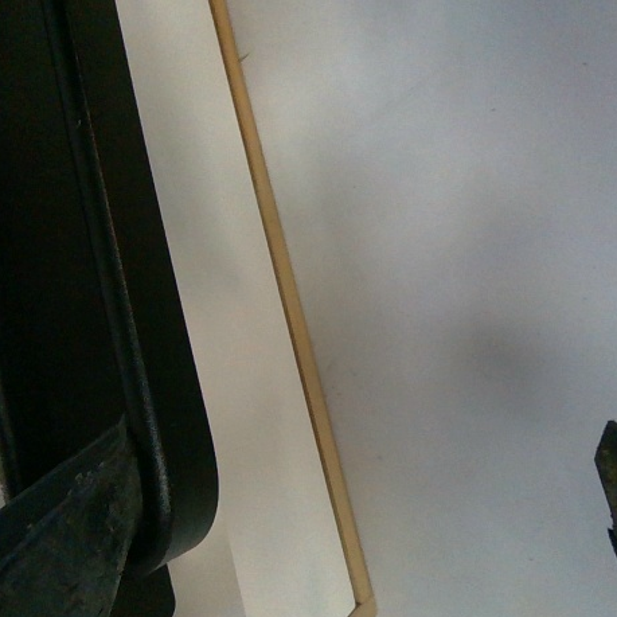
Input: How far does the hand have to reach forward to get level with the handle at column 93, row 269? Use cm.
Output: about 0.7 centimetres
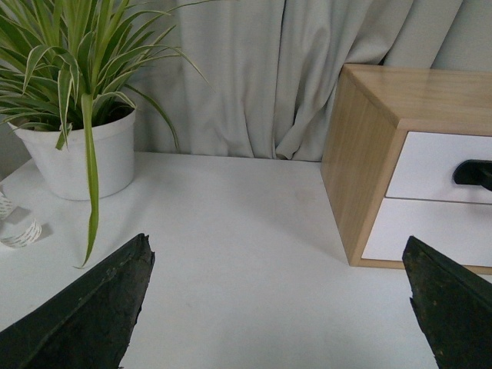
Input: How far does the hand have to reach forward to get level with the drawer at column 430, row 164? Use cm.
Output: about 22.5 centimetres
